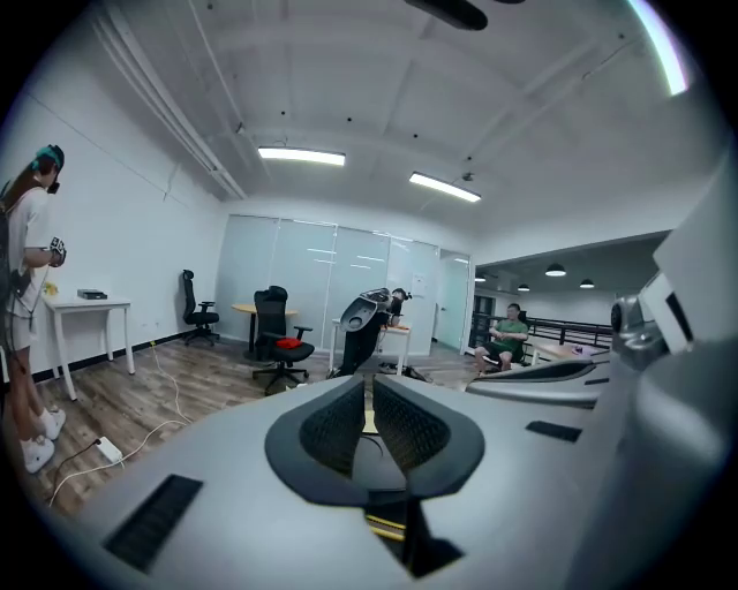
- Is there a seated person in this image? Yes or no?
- Yes
